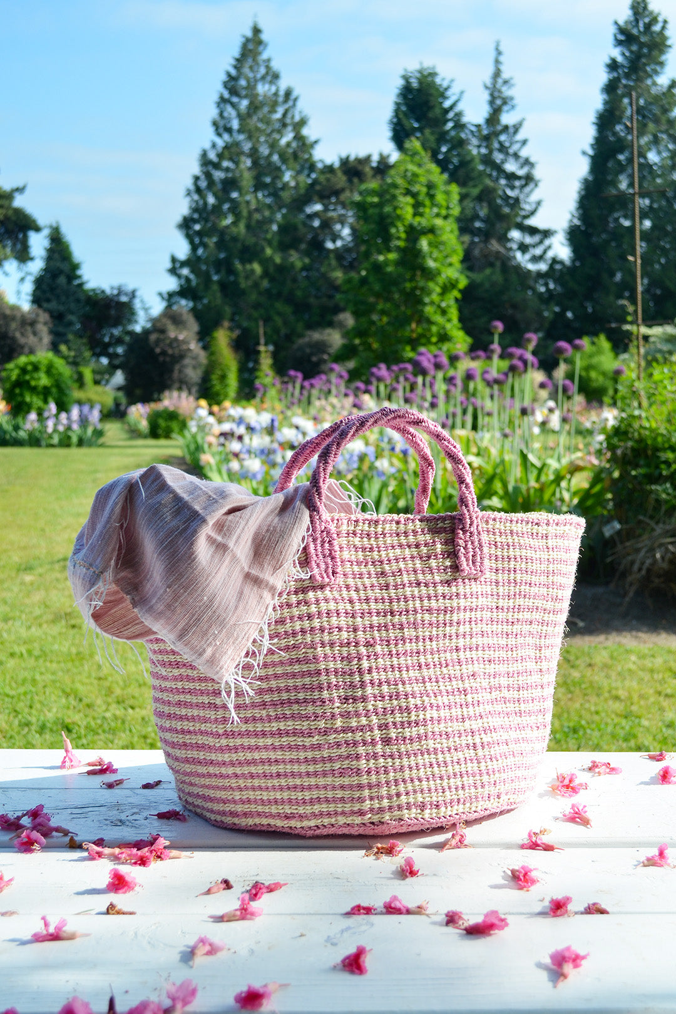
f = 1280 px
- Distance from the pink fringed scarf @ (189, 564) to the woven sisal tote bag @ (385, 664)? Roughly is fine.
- 0.2m.
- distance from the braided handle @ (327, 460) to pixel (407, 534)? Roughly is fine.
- 0.1m.
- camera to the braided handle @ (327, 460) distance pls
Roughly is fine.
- 1.2m.
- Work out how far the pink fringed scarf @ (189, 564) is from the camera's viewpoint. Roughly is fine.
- 1.2m.
